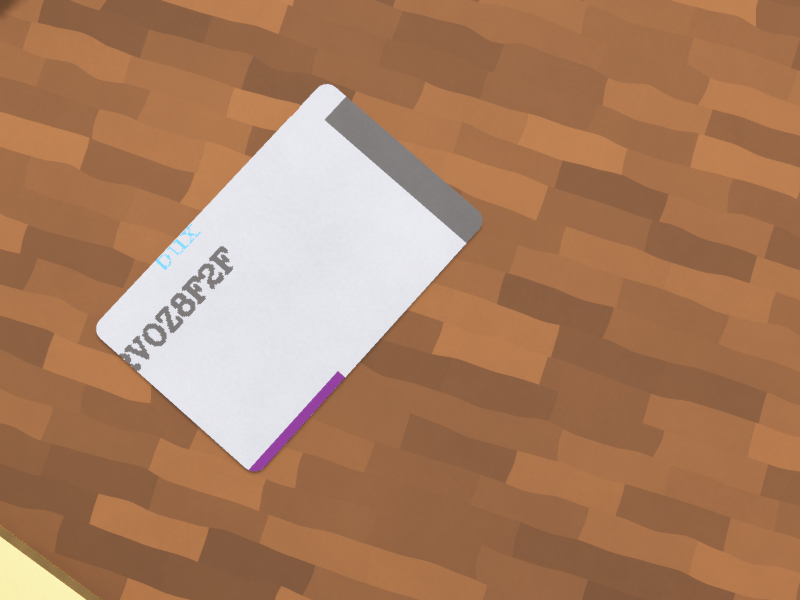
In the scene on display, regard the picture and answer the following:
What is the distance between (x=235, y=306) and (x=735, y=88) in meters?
0.138

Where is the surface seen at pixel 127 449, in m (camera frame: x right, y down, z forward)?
(-0.066, 0.036, 0.486)

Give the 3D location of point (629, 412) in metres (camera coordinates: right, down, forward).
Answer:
(0.056, 0.028, 0.494)

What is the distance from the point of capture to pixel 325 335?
1.617 ft

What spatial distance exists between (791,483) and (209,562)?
14.3cm

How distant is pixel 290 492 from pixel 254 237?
6.4 cm

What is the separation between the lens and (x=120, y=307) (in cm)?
49.1

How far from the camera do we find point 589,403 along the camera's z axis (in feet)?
1.620

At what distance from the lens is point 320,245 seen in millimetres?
497

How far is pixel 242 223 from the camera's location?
0.497 metres

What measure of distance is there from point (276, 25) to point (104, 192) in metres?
0.061

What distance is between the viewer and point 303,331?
19.40 inches

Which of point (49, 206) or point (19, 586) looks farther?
point (49, 206)

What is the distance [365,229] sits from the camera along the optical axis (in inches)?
19.63

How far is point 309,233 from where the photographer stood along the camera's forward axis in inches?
19.59

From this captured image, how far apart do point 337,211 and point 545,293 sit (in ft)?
0.182

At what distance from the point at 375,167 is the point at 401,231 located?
0.058 ft

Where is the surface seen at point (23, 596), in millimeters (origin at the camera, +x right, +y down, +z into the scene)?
(-87, 69, 466)

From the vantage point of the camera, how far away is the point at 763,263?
503 millimetres

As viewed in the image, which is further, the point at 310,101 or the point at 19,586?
the point at 310,101
